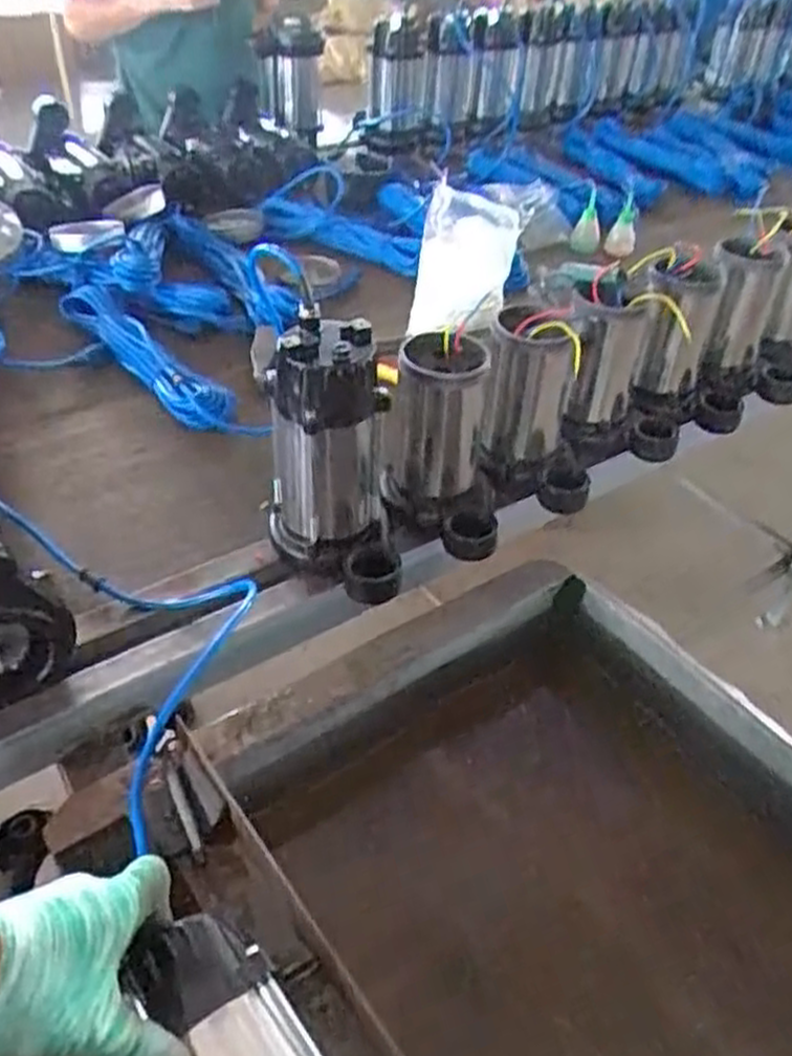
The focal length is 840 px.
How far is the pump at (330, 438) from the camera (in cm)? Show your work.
Endpoints: (337, 320), (353, 600)
Physical size ≈ 26.3 cm
Apparent size = √((353 - 337)² + (600 - 320)²) = 280 px
Distance from the camera = focal length × physical size / apparent size = 840 × 26.3 / 280 = 78.9 cm
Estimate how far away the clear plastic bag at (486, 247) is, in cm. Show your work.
Endpoints: (541, 183), (406, 338)
Physical size ≈ 28.8 cm
Apparent size = √((541 - 406)² + (338 - 183)²) = 206 px
Distance from the camera = focal length × physical size / apparent size = 840 × 28.8 / 206 = 117.4 cm
